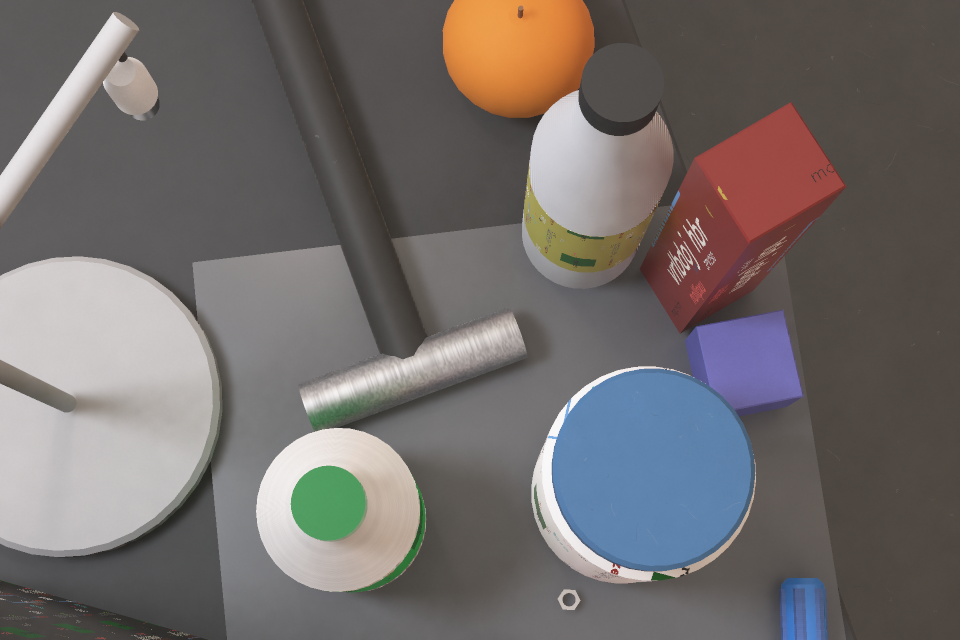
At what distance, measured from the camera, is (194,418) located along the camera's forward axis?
75.7 cm

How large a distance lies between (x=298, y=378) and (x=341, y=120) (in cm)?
13.1

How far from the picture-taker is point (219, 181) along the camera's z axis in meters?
0.794

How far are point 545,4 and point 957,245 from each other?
1065 millimetres

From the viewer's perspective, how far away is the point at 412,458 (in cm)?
76.8

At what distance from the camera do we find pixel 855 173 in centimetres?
169.8

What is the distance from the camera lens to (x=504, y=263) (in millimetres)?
786

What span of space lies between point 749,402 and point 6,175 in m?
0.363

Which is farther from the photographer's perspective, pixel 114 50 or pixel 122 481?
pixel 122 481

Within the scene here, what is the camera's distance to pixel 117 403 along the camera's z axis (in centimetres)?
75.9

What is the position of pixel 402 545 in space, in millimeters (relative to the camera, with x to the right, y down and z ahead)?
(-33, 96, 659)

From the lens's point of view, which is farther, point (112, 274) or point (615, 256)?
point (112, 274)

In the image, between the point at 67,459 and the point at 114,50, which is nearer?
the point at 114,50

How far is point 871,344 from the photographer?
5.462ft

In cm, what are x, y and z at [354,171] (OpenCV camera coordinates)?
(-6.2, -7.4, 76.9)

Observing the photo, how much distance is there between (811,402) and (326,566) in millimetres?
1089

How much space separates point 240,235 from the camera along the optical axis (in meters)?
0.789
